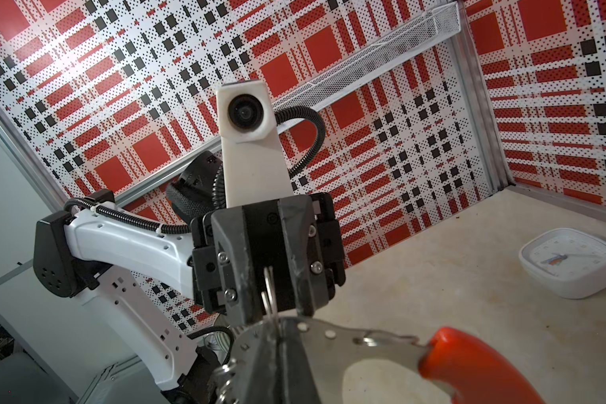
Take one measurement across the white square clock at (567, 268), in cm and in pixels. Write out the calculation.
Physical size ≈ 10.2 cm
Edges: (555, 294), (585, 232)
Apparent size = √((585 − 555)² + (294 − 232)²) = 69 px
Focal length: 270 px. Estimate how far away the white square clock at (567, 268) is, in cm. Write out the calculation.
Depth = focal length × physical size / apparent size = 270 × 10.2 / 69 = 39.9 cm
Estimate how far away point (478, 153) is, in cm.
70.1
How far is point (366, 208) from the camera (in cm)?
72.8
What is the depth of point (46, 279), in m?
0.359
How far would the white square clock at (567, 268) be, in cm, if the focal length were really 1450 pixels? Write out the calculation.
Depth = focal length × physical size / apparent size = 1450 × 10.2 / 69 = 214.3 cm
